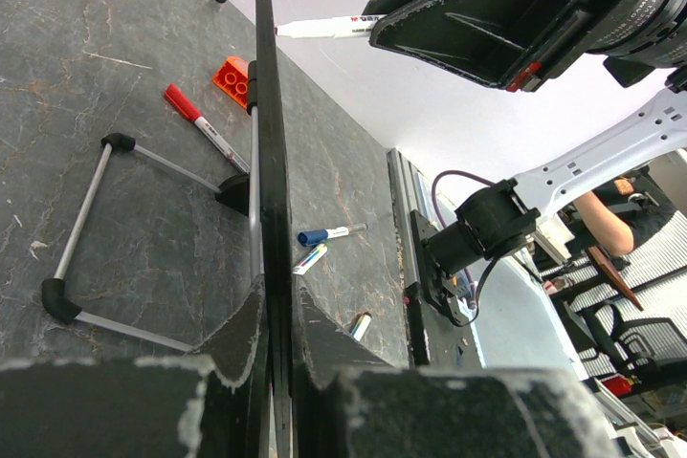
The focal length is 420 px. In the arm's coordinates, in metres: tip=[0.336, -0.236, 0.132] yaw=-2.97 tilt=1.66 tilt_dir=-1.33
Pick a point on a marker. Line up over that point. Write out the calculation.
Marker: pixel (184, 106)
Where the gripper would land: (140, 400)
Offset right in the picture ~ -0.033 m (measured in the arm's xy plane; from this camera angle, the point appears right of the landing spot)
Offset up in the picture ~ 0.269 m
Picture right, in the arm's axes = (cos(yaw), sin(yaw)) = (cos(-2.97), sin(-2.97)) = (-0.985, -0.171)
Picture up, in the arm's axes = (-sin(yaw), cos(yaw)) = (0.171, -0.985)
Move = offset right * picture right + offset up * picture up = -0.033 * (-0.985, -0.171) + 0.269 * (0.171, -0.985) = (0.079, -0.259) m
Goal = tip + move = (0.336, -0.236) + (0.079, -0.259) = (0.415, -0.495) m
Length of the move = sqrt(0.079**2 + (-0.259)**2) = 0.271 m
Lined up before the move (within 0.02 m)? 0.271 >= 0.02, so no
